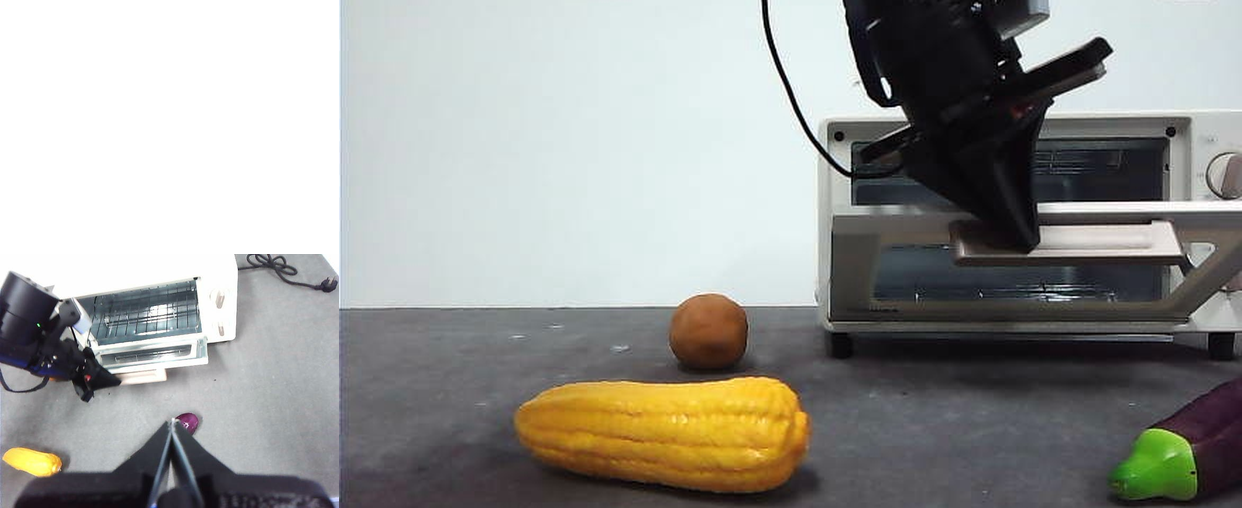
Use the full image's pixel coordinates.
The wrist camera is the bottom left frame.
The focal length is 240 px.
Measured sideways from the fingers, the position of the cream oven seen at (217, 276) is 3.0 inches to the right.
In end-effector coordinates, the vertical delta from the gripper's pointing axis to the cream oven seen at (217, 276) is 3.6 inches up.
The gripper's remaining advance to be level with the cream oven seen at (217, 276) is 13.4 inches.
